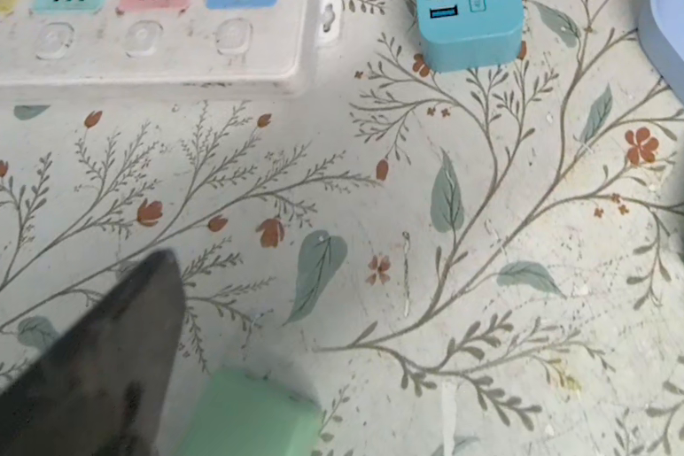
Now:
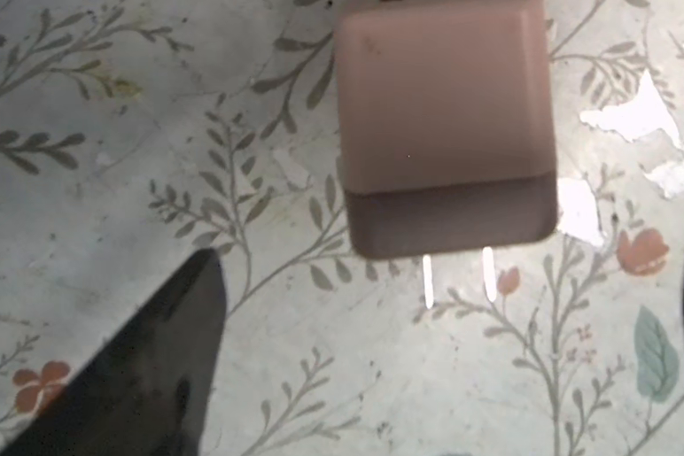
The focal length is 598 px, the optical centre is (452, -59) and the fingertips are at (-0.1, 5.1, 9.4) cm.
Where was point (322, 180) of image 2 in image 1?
out of view
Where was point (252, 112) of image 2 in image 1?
[644, 429]
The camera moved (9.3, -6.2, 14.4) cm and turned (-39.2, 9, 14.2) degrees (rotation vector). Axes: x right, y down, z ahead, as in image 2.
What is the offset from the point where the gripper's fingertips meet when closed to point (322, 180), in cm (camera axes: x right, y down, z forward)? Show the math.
Match in image 1: out of view, so can't triangulate
Depth by eye: about 13.7 cm
Right of the camera: about -3.0 cm
Down from the camera: about 5.1 cm
Offset = (right, down, depth) - fingertips = (-3.0, 5.1, 13.7) - (-0.1, 5.1, 9.4) = (-2.9, 0.0, 4.3) cm
If I closed now, would that point be between the fingertips? no
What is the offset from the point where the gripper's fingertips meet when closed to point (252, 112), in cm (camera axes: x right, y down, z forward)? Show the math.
Match in image 1: (644, 429)
Lens distortion: small
With the camera's turn undone = (644, 429) rotated by (39.2, -9, -14.2) degrees = (555, -97)
Parallax in x = 555 - 252 = 303 px
Pixels from centre = 555 - 452 = 103 px
Depth = (focal length * move right - pixels from centre * move ahead) / parallax = (598 * 9.3 - 103 * 14.4) / 303 = (5561.4 - 1483.2) / 303 = 4078.2 / 303 = 13.5 cm
Right of the camera: about -4.5 cm
Down from the camera: about 3.6 cm
Offset = (right, down, depth) - fingertips = (-4.5, 3.6, 13.5) - (-0.1, 5.1, 9.4) = (-4.4, -1.5, 4.1) cm
If I closed now, would that point be between the fingertips? no
